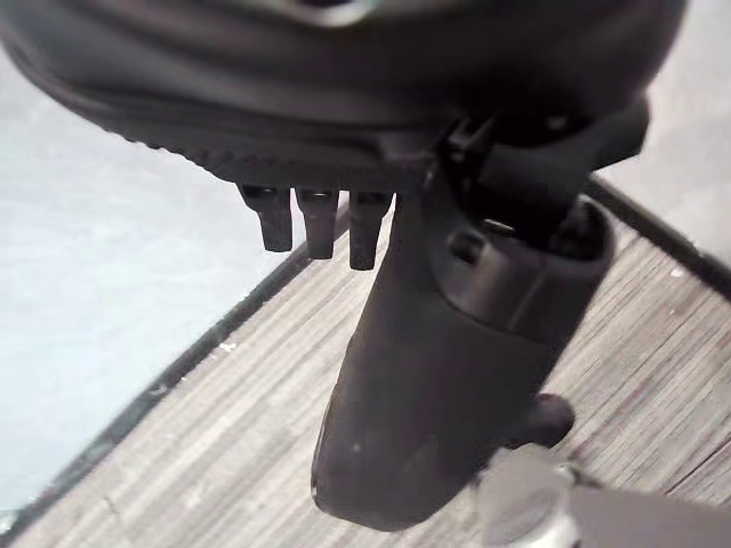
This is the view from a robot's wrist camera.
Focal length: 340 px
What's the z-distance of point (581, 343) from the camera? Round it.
58 centimeters

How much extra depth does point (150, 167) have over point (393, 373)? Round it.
33 centimeters

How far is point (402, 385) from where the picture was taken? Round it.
7 centimeters

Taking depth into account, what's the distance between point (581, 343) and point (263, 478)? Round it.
62 centimeters

